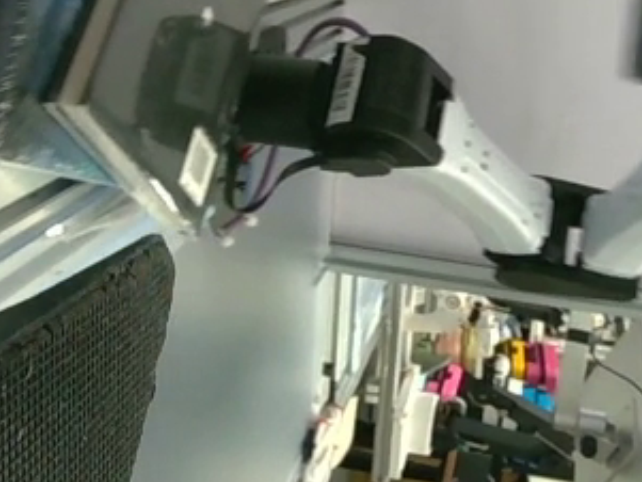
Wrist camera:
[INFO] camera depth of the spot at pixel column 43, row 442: 11.0cm
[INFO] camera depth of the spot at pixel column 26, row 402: 10.5cm
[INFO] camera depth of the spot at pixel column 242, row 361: 71.3cm
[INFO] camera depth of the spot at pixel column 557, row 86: 80.5cm
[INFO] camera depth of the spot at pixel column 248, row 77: 54.4cm
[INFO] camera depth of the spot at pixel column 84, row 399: 12.1cm
